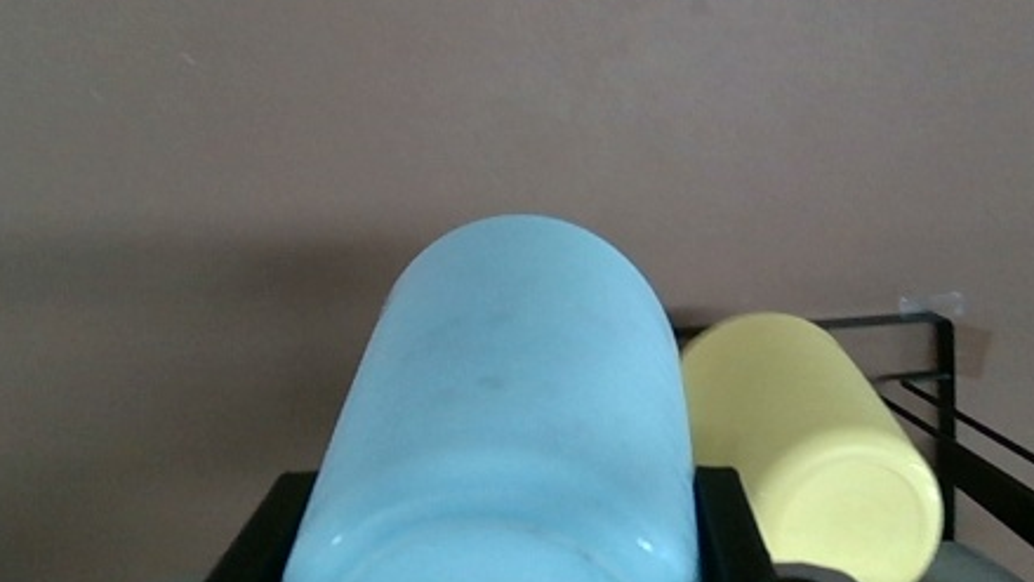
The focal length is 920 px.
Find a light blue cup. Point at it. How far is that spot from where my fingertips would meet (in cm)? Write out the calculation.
Where the fingertips would meet: at (510, 508), depth ≈ 16.4 cm
Light blue cup: at (495, 559), depth ≈ 11.1 cm
Forward = object depth − fingertip depth = 11.1 − 16.4 = -5.3 cm
Right of the fingertips ≈ 0.2 cm
Down from the fingertips ≈ -1.4 cm
Straight-line distance = √(forward² + right² + down²) = √((-5.3)² + 0.2² + (-1.4)²) = 5.5 cm
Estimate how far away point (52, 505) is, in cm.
38.6
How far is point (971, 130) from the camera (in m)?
0.424
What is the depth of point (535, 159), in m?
0.402
